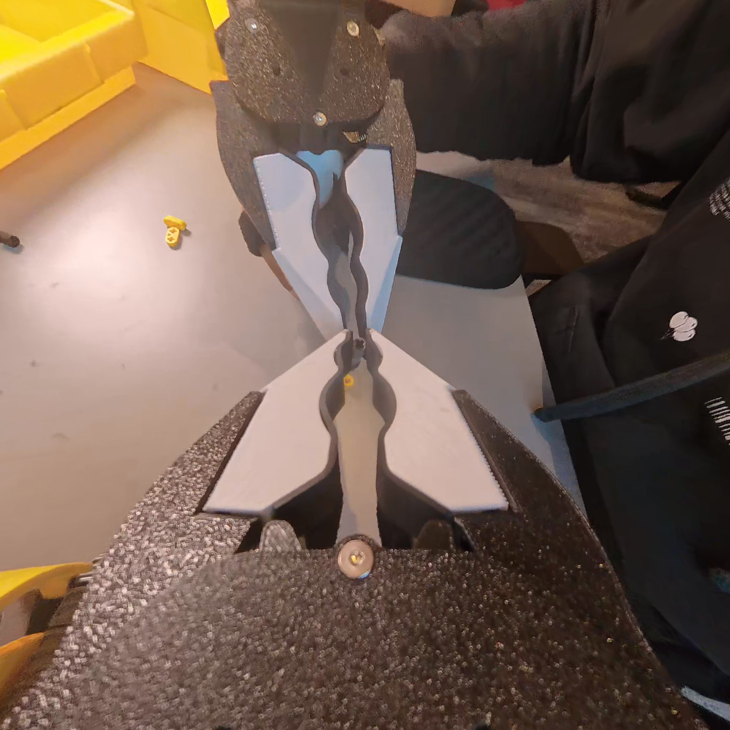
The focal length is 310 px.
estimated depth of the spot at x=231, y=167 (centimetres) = 13.6
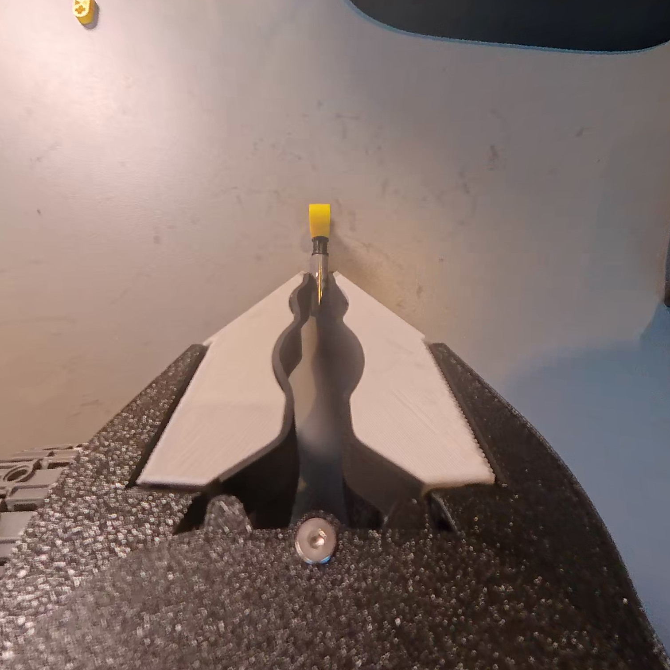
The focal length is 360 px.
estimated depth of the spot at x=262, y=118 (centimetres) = 16.1
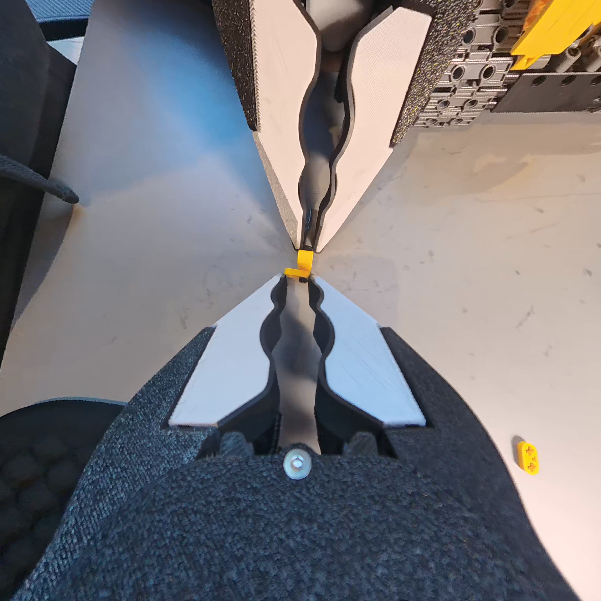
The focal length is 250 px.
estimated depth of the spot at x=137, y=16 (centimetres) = 18.6
